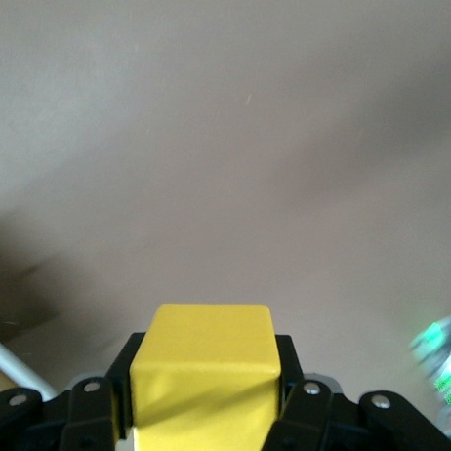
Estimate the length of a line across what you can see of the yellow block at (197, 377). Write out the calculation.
Real span: about 5.0 cm
Opposite edges: (131, 377), (278, 377)
Span in pixels = 278 - 131 = 147 px
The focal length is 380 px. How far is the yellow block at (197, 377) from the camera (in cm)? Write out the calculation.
Depth = focal length * real span / span in pixels = 380 * 5.0 / 147 = 12.9 cm
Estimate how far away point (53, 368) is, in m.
0.628
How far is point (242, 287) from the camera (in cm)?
57.9
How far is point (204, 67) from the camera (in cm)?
45.5
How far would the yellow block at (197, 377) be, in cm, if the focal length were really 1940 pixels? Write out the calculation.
Depth = focal length * real span / span in pixels = 1940 * 5.0 / 147 = 66.0 cm
